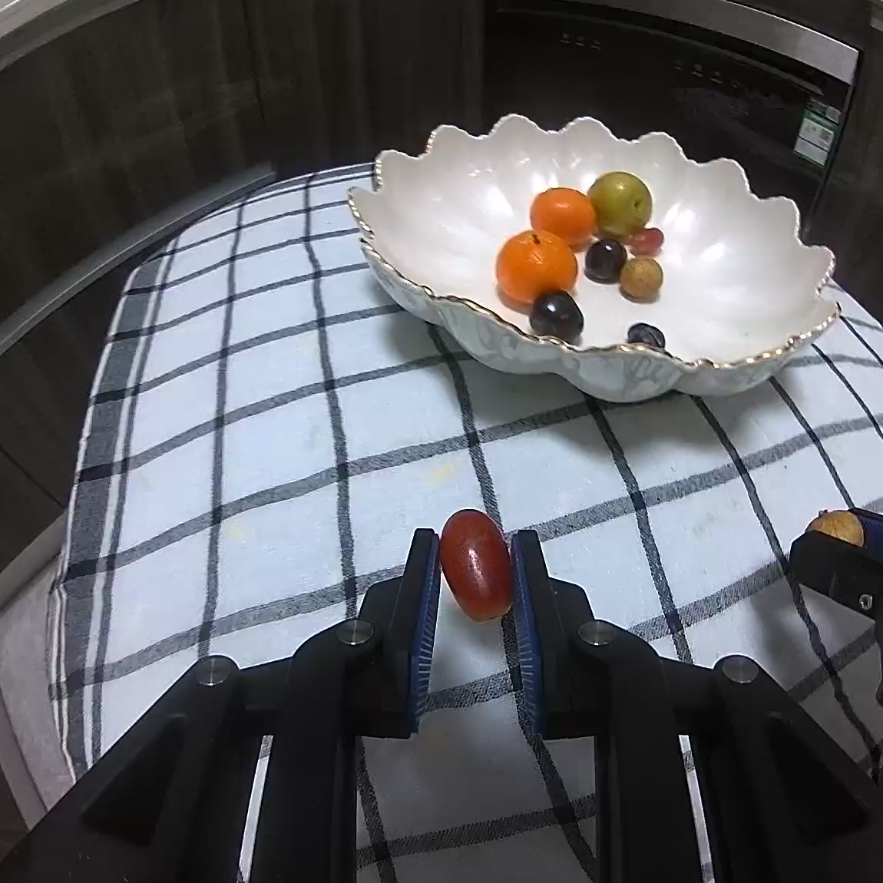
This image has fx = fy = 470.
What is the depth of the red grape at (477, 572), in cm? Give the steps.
Actual span ~ 2.9 cm
Opposite edges: (463, 510), (488, 619)
Apparent span = sqrt((488 - 463)**2 + (619 - 510)**2) = 112 px
Distance from the camera = focal length * actual span / apparent span = 470 * 2.9 / 112 = 12.2 cm
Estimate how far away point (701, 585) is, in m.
0.166
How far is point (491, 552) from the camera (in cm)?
11.5
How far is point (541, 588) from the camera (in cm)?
9.4
